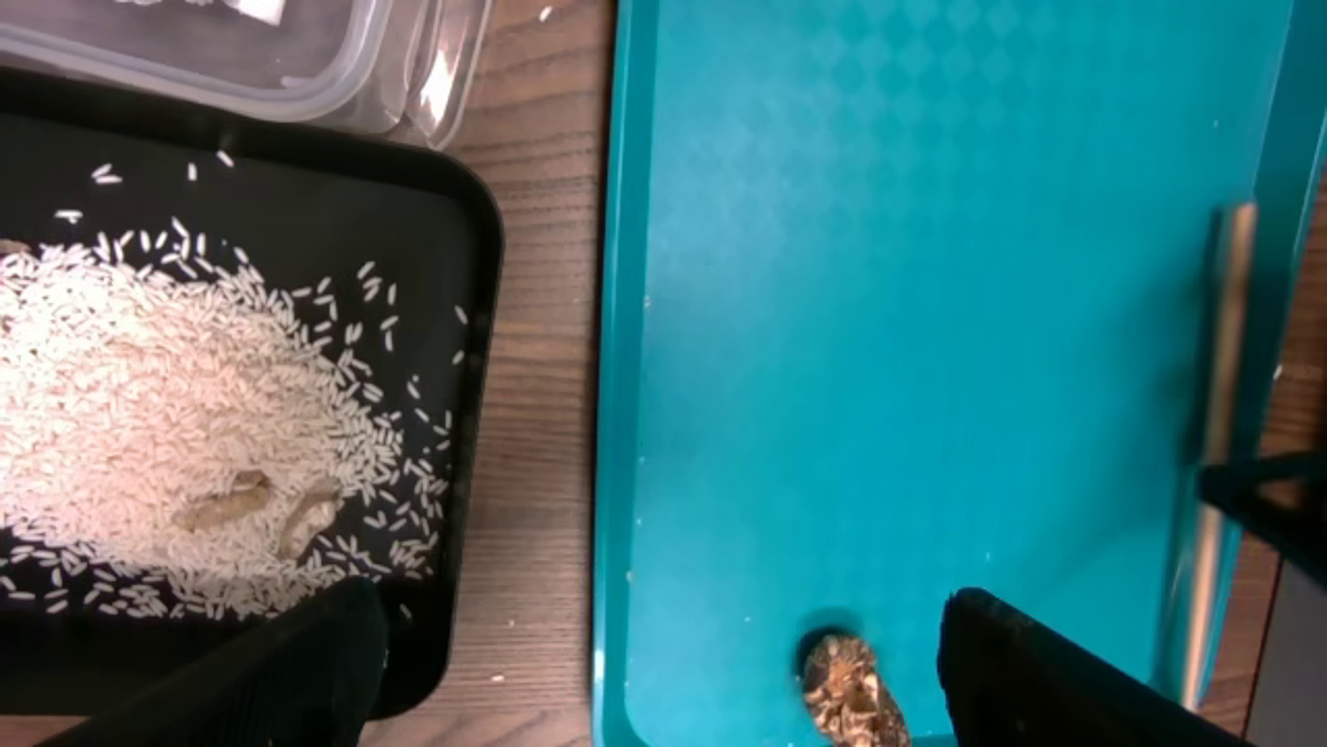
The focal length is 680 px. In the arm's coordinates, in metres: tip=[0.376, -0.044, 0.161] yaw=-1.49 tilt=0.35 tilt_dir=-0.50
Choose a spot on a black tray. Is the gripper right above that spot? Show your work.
Black tray: pixel (328, 200)
Spot straight below the gripper: (576, 392)
Gap right in the picture ≈ -0.083 m
Gap up in the picture ≈ 0.069 m
Picture right, in the arm's axes = (cos(yaw), sin(yaw)) = (cos(-1.49), sin(-1.49)) = (0.081, -0.997)
Picture up, in the arm's axes = (-sin(yaw), cos(yaw)) = (0.997, 0.081)
Move = gap right × picture right + gap up × picture up = -0.083 × (0.081, -0.997) + 0.069 × (0.997, 0.081) = (0.062, 0.088) m
Target = tip + move = (0.376, -0.044) + (0.062, 0.088) = (0.438, 0.044) m
Distance to move = √(0.062² + 0.088²) = 0.108 m
Lined up (within 0.02 m)? 0.108 ≥ 0.02, so no
